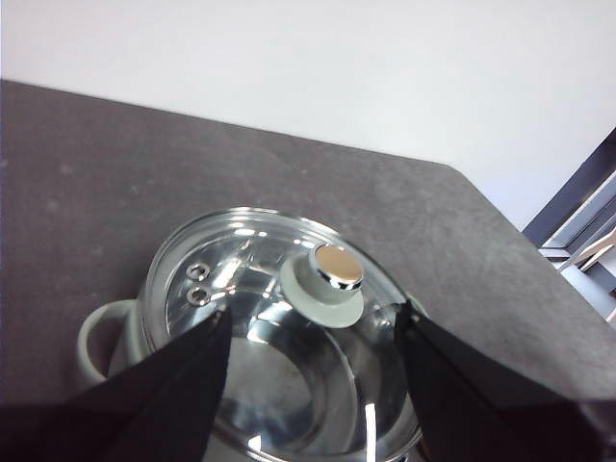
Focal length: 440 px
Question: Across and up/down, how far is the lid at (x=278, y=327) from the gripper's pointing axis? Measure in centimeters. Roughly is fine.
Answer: It's 4 centimeters left and 18 centimeters down in the gripper's frame.

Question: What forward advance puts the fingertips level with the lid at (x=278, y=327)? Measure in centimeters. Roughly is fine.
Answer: The lid at (x=278, y=327): 28 centimeters.

